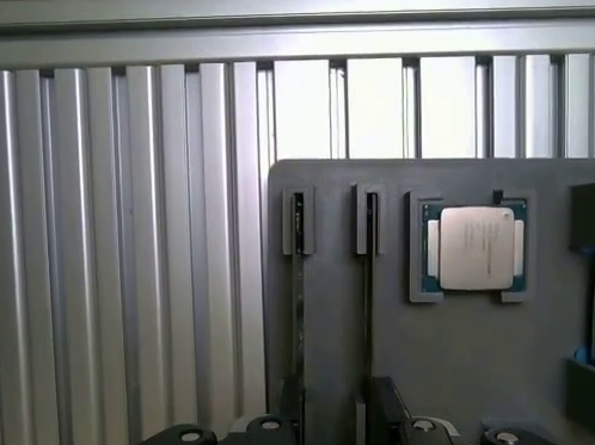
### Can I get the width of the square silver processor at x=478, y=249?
3.9 centimetres

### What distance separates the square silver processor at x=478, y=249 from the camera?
23.6 centimetres

